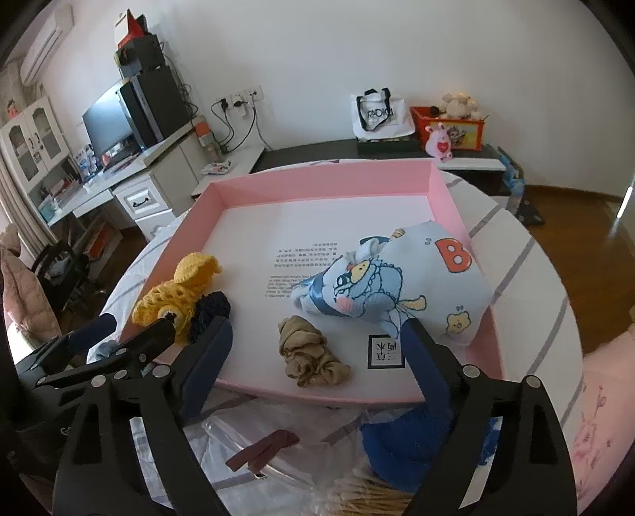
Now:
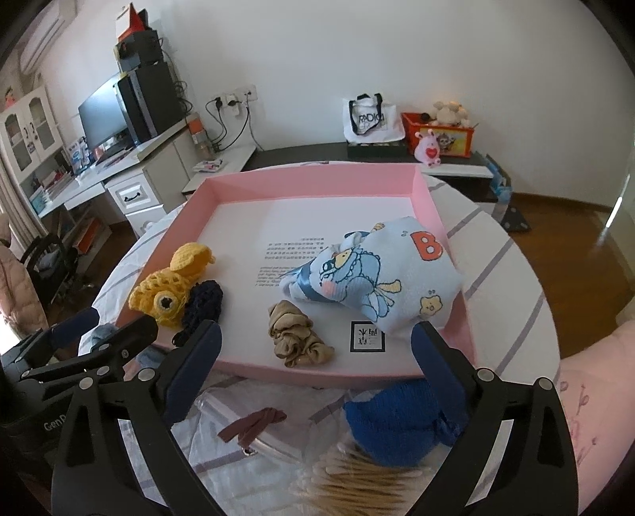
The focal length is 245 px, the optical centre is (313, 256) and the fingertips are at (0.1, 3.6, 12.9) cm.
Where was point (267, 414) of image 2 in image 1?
[279, 439]
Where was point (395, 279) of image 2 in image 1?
[419, 295]
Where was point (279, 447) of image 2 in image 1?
[292, 472]
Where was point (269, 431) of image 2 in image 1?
[281, 456]
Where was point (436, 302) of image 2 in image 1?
[464, 319]
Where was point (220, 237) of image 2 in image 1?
[228, 244]
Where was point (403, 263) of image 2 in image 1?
[427, 276]
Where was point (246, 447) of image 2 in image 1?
[257, 472]
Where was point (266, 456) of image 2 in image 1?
[278, 481]
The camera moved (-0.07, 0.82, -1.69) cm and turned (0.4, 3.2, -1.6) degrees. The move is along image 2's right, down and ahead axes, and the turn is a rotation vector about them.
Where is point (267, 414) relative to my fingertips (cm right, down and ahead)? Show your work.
Match in image 1: (279, 439)
Lens distortion: too large to triangulate
Depth ≈ 12.6 cm
Right of the camera ≈ -2.8 cm
Down from the camera ≈ 9.7 cm
From the fingertips = (right, down, depth) - fingertips = (-2.8, 9.7, 12.6) - (0.1, 3.6, 12.9) = (-2.9, 6.1, -0.3) cm
Between the fingers? no
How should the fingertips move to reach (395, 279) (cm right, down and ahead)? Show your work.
Match in image 1: (419, 295)
Lens distortion: small
Corrected for the turn = (419, 295) rotated by (-0.4, -3.2, 1.6) degrees = (402, 299)
Shift in y = 299 - 279 = 20 px
Pixels from centre = 299 - 256 = 43 px
Depth = (focal length × move down - pixels from centre × move ahead) / shift = (245 × 0.82 - 43 × (-1.69)) / 20 = (200.9 - (-72.67)) / 20 = 273.57 / 20 = 13.7 cm
Right of the camera ≈ 4.8 cm
Down from the camera ≈ 1.3 cm
From the fingertips = (right, down, depth) - fingertips = (4.8, 1.3, 13.7) - (0.1, 3.6, 12.9) = (4.7, -2.3, 0.8) cm
Between the fingers? no
